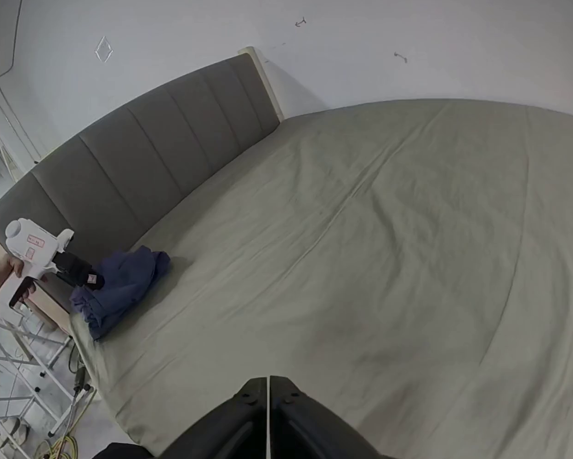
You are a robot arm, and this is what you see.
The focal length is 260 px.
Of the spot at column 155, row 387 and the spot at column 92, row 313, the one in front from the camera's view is the spot at column 155, row 387.
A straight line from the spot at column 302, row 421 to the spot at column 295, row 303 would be 23 cm long.
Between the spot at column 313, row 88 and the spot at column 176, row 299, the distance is 103 cm.
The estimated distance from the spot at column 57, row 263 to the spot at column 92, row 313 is 13 cm.
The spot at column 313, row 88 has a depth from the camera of 104 cm.
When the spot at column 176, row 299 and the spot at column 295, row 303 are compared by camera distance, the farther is the spot at column 176, row 299.
